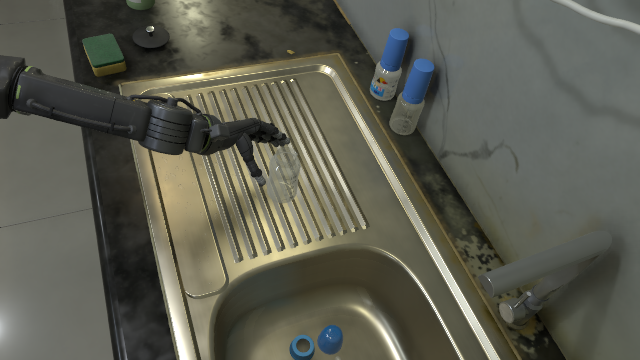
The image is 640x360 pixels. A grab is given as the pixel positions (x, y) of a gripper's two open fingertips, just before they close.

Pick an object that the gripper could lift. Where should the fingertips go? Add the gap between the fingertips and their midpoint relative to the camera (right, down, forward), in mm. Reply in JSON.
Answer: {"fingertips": [[84, 62], [125, 54]], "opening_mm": 87, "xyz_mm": [-462, -262, 1084]}

